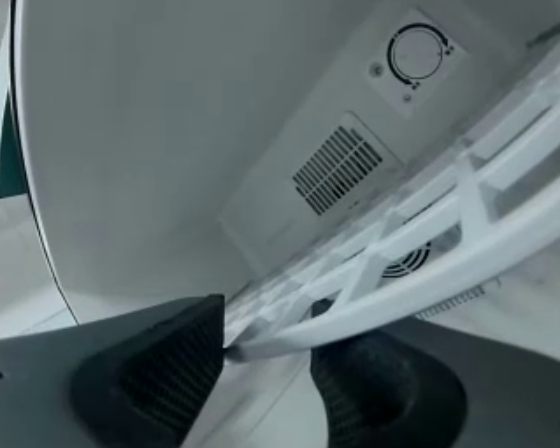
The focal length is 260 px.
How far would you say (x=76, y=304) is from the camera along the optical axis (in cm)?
21.8

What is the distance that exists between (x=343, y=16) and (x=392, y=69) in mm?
54

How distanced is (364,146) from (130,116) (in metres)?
0.173

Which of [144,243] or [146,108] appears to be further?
[144,243]

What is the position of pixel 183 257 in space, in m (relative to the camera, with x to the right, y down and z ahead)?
(-0.112, 0.041, 0.303)

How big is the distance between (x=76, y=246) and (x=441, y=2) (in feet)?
1.011

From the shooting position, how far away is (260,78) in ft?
0.474

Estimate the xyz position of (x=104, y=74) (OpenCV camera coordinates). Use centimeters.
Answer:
(-6.6, -5.3, 7.7)

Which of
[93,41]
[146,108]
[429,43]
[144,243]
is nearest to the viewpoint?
[93,41]

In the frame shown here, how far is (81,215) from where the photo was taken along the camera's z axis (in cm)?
14.2

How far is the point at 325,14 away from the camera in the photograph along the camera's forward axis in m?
0.127

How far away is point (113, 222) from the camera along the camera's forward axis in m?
0.172

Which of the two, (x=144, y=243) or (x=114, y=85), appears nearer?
(x=114, y=85)

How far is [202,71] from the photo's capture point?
4.30 inches

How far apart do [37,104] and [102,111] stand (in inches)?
1.08

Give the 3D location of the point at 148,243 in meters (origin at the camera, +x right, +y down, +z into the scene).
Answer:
(-0.127, 0.022, 0.244)

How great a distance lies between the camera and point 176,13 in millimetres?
73

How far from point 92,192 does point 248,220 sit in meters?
0.205

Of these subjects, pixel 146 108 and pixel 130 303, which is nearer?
pixel 146 108

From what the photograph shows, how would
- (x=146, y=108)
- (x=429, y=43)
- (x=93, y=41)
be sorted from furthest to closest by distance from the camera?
(x=429, y=43), (x=146, y=108), (x=93, y=41)

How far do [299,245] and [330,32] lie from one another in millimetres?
213

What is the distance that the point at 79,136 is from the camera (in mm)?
93

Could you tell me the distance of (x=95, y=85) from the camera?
0.256 feet
